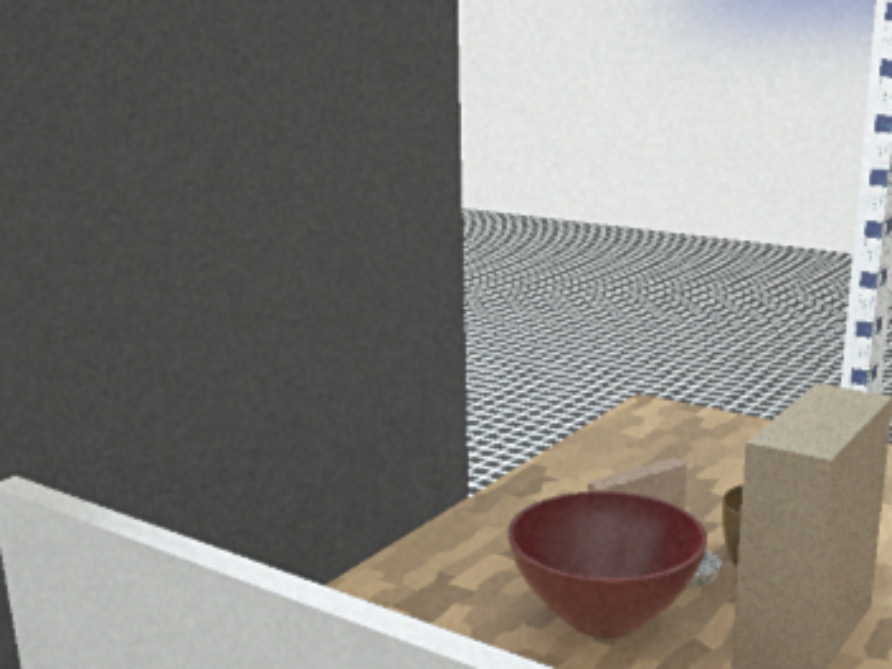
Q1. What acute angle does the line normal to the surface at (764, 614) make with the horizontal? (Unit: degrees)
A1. 0

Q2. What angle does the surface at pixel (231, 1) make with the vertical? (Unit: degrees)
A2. 0

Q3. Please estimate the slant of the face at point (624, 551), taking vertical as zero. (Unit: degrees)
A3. 36

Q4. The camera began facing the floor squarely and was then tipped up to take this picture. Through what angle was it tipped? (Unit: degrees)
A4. 73

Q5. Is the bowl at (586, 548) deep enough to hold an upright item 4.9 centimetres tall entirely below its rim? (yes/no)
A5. Yes

